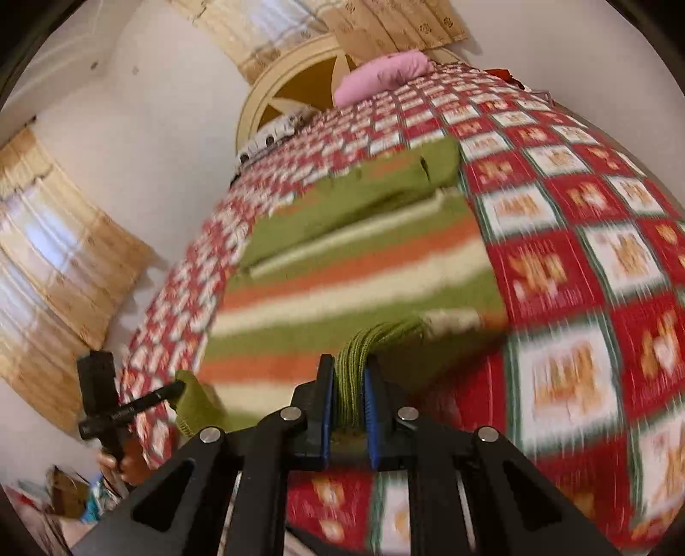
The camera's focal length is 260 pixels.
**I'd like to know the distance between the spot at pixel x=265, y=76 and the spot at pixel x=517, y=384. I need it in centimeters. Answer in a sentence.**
They're about 210.3 cm apart.

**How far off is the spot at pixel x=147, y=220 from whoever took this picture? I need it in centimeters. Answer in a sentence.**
I'd estimate 155.7 cm.

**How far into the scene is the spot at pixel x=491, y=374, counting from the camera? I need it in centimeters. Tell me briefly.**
About 16.3 cm from the camera.

